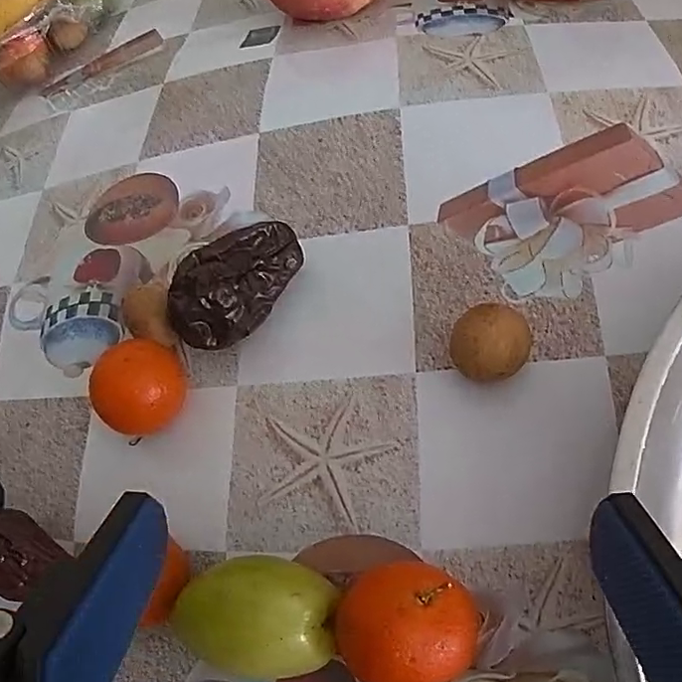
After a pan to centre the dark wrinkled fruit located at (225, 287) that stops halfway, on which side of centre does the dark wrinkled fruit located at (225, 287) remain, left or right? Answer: Left
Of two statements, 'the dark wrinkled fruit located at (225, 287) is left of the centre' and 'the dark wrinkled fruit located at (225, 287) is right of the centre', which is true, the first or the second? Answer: The first
